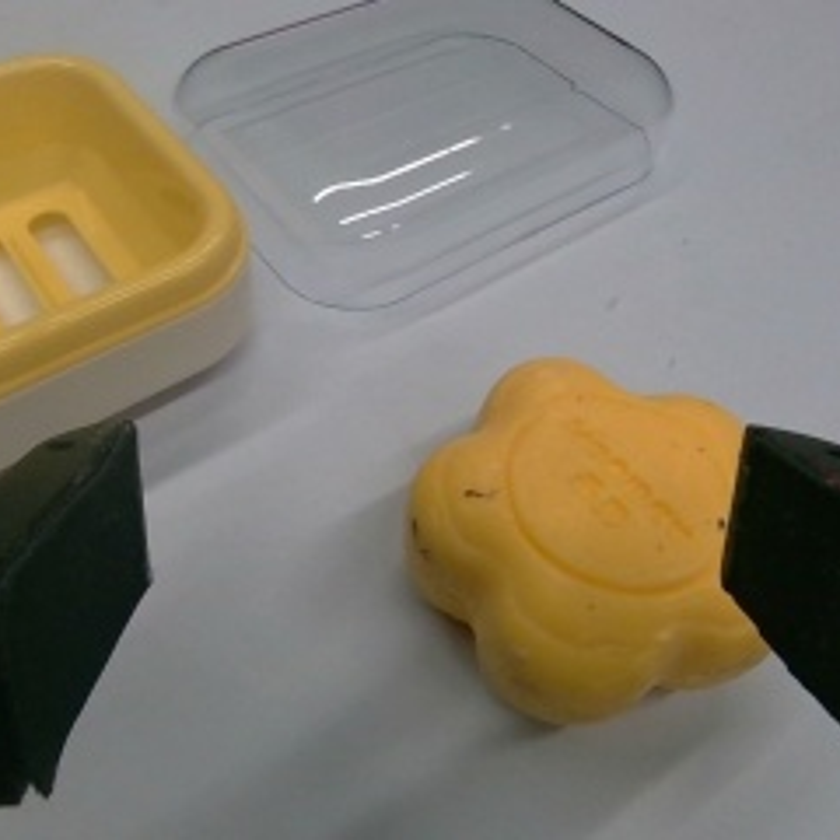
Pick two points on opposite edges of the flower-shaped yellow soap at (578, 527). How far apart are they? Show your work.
Physical size ~ 6.1 cm
Opposite edges: (560, 362), (599, 714)
Apparent size = sqrt((599 - 560)**2 + (714 - 362)**2) = 354 px
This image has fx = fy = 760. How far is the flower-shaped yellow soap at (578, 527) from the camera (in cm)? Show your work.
Depth = focal length * physical size / apparent size = 760 * 6.1 / 354 = 13.1 cm
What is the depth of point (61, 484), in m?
0.076
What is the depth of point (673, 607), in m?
0.114
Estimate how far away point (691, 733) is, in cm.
13.6
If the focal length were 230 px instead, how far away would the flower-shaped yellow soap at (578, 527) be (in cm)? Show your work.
Depth = focal length * physical size / apparent size = 230 * 6.1 / 354 = 4.0 cm
